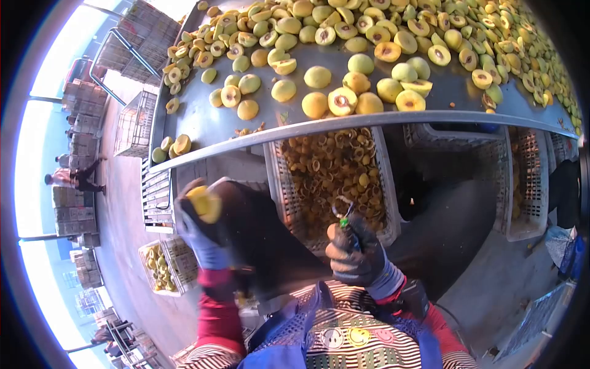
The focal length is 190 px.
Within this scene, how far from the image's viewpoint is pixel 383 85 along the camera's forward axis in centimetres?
32.4

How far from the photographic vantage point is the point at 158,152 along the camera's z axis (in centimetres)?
51.3

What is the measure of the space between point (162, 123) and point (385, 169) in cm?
84.0

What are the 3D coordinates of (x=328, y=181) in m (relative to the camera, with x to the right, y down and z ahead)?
(0.088, -0.029, 0.669)

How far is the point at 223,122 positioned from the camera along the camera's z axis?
0.474m

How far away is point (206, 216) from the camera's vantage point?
0.898 ft

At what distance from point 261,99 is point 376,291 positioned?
19.67 inches

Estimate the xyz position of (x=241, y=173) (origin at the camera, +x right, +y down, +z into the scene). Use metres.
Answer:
(-0.313, -0.078, 0.910)

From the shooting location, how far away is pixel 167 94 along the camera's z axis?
1.849 ft

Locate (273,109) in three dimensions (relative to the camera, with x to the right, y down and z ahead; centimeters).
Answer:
(-7.5, -19.6, 43.2)

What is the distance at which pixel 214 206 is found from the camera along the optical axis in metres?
0.284

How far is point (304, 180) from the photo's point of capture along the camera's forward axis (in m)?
0.699

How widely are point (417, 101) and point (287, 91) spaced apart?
0.288m

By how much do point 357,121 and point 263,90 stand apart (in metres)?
0.279

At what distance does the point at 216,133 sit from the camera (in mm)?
481

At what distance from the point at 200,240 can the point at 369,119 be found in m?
0.351

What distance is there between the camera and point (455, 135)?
42.1cm

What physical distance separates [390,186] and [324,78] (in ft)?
1.047
